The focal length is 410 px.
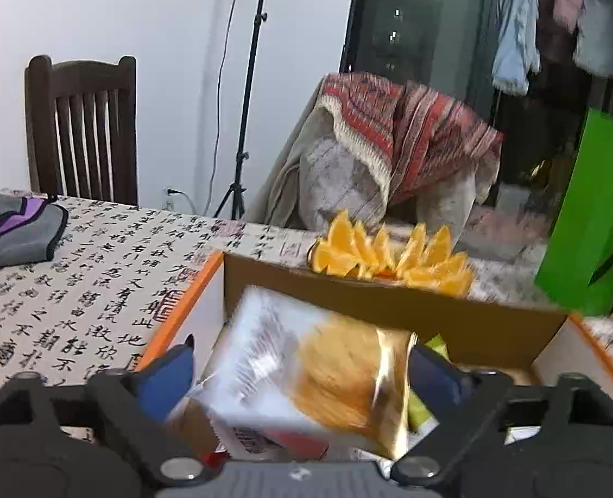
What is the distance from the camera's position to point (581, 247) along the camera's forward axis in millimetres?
455

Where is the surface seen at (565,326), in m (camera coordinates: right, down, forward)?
(0.242, 0.072, 0.319)

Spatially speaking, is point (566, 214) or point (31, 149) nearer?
point (566, 214)

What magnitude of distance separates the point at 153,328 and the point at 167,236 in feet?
0.64

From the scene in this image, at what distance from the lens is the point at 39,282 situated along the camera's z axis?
1.149ft

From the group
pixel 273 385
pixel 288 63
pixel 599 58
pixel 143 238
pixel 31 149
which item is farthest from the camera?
pixel 599 58

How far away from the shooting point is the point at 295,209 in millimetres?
1120

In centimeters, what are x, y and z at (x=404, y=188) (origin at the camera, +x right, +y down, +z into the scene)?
(24.9, -15.5, 100.7)

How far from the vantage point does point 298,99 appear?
1648mm

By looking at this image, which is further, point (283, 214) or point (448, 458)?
point (283, 214)

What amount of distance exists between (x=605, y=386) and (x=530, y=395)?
254 millimetres

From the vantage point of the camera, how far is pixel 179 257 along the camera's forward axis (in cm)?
45.5

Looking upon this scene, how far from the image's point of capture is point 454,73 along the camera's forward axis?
5.727 feet

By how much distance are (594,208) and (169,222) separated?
1.888 ft

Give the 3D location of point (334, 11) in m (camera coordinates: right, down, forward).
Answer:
(0.126, -1.038, 1.554)

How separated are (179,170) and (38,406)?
1652mm

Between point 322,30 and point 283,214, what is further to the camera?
point 322,30

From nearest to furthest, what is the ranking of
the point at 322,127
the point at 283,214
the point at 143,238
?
the point at 143,238, the point at 322,127, the point at 283,214

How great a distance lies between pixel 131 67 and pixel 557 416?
1111 millimetres

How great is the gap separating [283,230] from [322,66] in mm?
1322

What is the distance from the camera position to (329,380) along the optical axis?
0.466 ft

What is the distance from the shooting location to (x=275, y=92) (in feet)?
5.21

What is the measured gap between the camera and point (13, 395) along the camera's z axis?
7.2 cm
